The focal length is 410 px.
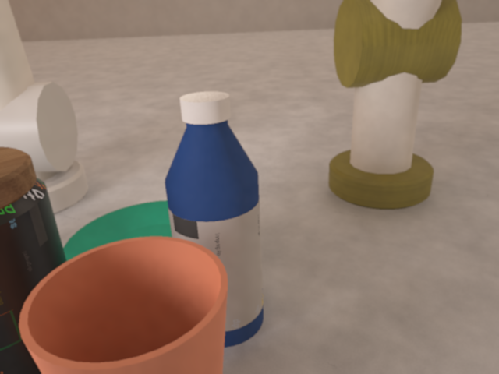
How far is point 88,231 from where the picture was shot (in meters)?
0.425

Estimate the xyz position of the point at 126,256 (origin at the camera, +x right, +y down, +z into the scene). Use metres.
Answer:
(-0.065, 0.037, 0.215)

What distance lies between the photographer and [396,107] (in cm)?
44.0

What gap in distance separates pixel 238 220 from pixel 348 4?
29.3 centimetres

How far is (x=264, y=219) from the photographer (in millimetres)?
459

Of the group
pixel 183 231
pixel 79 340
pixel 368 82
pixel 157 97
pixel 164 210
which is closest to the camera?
pixel 79 340

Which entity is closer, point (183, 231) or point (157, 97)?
point (183, 231)

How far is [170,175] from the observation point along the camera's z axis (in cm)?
25.6

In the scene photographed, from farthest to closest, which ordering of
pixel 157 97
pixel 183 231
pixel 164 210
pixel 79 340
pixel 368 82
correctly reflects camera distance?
pixel 157 97 > pixel 164 210 > pixel 368 82 > pixel 183 231 > pixel 79 340

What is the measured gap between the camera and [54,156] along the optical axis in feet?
1.570

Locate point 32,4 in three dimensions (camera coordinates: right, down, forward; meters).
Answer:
(-1.659, -1.397, 3.124)

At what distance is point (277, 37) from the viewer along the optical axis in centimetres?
263.3

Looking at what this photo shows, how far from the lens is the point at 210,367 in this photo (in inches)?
6.72

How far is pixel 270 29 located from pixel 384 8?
2893 mm

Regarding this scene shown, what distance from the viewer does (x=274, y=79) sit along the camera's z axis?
49.03 inches

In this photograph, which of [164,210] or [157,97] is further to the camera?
[157,97]

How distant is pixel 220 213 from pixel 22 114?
31.4cm

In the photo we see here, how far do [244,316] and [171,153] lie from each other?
0.431 m

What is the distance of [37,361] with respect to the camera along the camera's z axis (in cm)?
14.9

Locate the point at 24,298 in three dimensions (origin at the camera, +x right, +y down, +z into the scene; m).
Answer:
(-0.118, 0.058, 0.215)

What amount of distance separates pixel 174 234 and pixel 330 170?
28.1 centimetres

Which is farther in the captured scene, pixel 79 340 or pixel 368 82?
pixel 368 82

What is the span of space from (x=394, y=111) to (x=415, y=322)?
231mm
